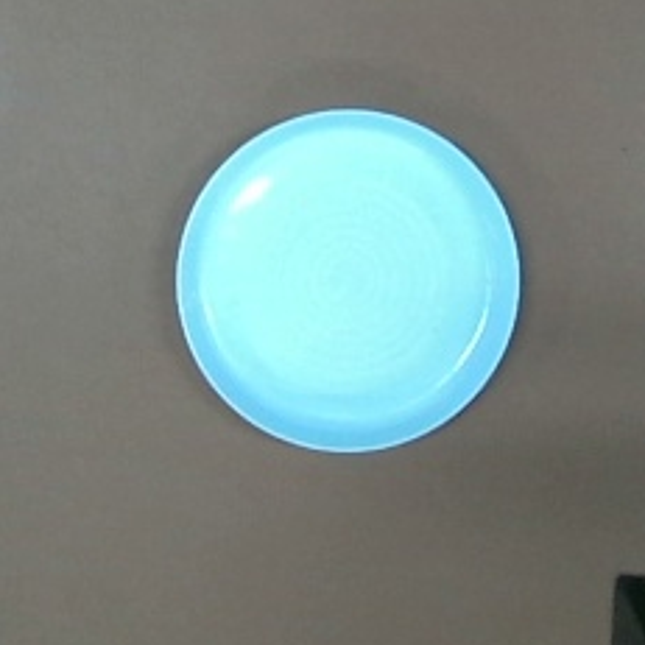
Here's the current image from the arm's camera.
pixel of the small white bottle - not in the image
the light blue plate at pixel <344, 280> physical width - 18.7 cm
